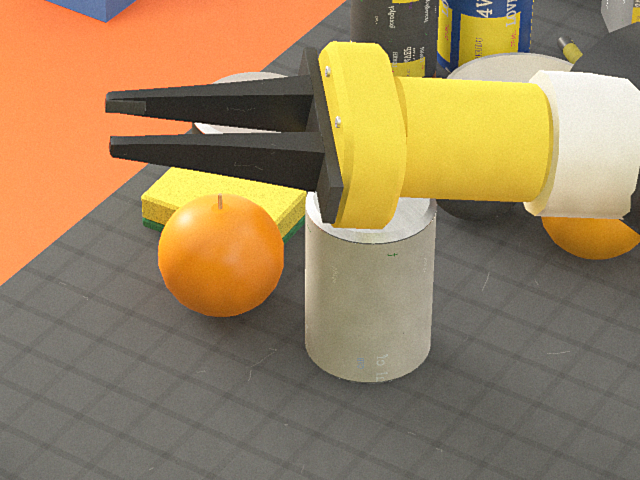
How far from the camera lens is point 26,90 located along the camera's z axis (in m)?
3.17

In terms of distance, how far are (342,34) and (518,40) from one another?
13.6cm

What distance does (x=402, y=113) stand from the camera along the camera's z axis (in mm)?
1097

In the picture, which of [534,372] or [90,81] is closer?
[534,372]

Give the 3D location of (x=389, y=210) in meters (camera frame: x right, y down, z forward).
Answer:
(0.031, -0.013, 1.092)

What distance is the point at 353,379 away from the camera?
1.42 m

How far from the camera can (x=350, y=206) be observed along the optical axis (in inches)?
42.79

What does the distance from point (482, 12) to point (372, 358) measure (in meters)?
0.33

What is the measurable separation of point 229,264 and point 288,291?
0.246ft

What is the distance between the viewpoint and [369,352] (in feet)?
4.62

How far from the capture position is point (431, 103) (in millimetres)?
1101

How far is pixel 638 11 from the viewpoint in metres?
1.66

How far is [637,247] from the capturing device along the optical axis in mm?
1535

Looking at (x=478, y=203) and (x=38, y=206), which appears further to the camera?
(x=38, y=206)

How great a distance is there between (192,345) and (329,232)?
0.14 m

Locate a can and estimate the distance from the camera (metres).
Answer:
[370, 293], 1.383 metres

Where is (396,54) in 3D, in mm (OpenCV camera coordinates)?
(51, -123, 1630)

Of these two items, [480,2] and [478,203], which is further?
[480,2]
